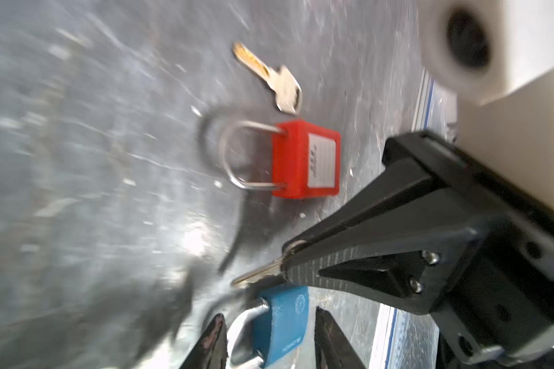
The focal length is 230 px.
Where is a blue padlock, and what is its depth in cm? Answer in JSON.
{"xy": [278, 313], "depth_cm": 12.1}
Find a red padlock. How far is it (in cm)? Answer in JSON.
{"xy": [305, 145], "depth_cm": 12.4}
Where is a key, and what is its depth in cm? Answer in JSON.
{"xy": [280, 79], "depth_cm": 13.4}
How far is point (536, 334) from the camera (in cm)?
8.2
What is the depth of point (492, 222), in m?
0.09
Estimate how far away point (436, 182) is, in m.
0.11
